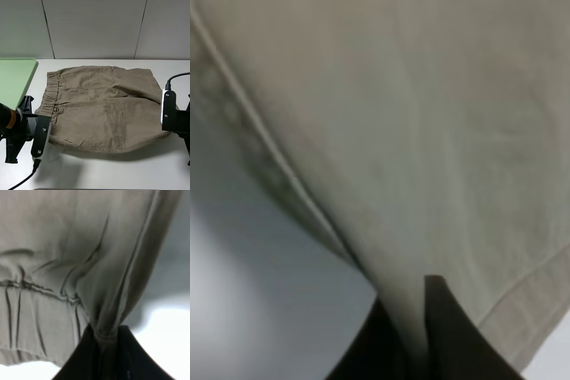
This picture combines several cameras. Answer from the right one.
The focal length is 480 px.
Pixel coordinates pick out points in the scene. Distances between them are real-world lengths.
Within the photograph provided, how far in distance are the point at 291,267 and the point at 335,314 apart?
1.00 inches

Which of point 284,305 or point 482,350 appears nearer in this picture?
point 482,350

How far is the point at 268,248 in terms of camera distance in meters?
0.157

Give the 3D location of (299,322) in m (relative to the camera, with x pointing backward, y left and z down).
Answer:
(-0.165, 0.027, 0.045)

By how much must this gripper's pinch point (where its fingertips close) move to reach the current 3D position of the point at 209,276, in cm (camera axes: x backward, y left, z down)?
(-3.3, 5.9, -0.3)

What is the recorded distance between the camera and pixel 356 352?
0.268 feet

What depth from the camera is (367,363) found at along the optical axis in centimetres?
7.8

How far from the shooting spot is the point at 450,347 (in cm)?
8.3

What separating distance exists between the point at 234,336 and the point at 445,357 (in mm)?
101

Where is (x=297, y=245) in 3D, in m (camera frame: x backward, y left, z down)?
(-0.160, 0.027, 0.018)

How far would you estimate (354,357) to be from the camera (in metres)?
0.080

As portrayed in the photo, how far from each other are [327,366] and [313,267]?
0.038m

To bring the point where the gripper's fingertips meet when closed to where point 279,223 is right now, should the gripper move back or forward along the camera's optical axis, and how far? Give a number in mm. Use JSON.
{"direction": "forward", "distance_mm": 37}

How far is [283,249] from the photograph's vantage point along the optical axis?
6.24 inches

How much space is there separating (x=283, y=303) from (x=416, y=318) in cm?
7.8

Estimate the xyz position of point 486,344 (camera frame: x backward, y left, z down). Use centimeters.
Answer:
(-8.5, -1.9, 2.7)

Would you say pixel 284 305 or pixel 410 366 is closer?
pixel 410 366

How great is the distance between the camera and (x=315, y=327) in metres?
0.168

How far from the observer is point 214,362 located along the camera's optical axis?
162 mm

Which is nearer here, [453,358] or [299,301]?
[453,358]

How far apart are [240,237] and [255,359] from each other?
0.042 metres

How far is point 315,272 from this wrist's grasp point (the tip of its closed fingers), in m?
0.053

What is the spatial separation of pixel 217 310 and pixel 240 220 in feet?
0.100

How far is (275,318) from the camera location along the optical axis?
0.161 meters
